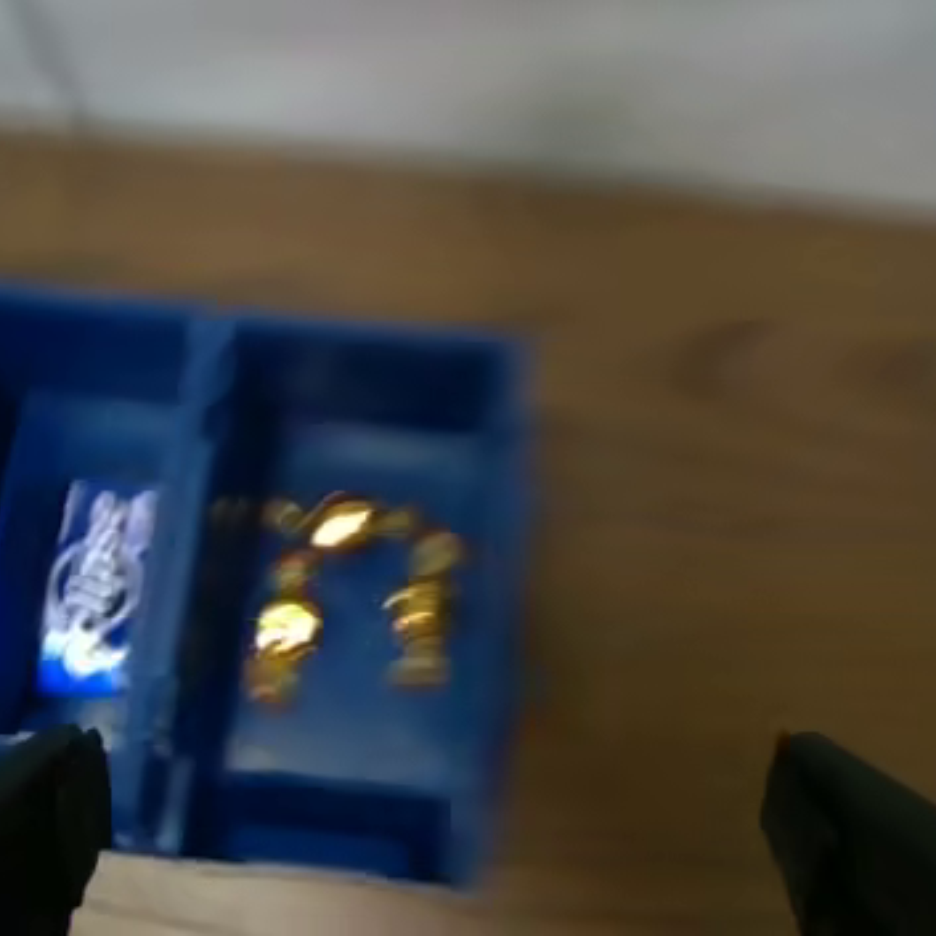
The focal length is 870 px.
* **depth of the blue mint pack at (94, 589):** 29.6 cm
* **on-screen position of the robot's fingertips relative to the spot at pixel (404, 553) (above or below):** below
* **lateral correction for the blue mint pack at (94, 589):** left
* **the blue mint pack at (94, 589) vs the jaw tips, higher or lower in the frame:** higher
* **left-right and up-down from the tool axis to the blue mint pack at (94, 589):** left: 12.4 cm, down: 10.3 cm
